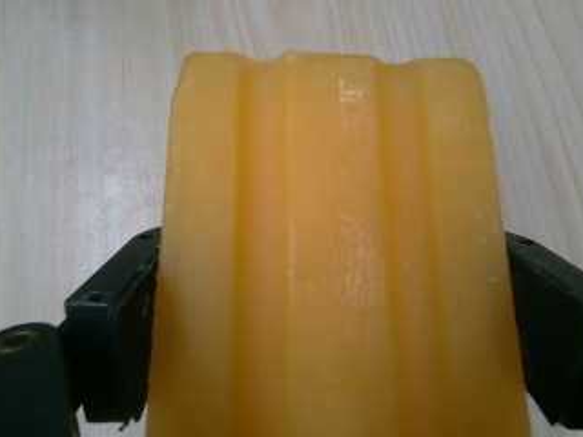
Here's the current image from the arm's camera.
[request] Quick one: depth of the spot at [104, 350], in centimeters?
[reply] Roughly 6.4 cm
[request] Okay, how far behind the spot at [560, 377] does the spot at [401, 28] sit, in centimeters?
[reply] Roughly 12.5 cm
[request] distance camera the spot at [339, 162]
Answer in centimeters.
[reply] Roughly 8.0 cm
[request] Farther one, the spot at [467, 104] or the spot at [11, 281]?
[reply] The spot at [11, 281]
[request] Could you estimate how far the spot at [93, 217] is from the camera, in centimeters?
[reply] Roughly 16.8 cm
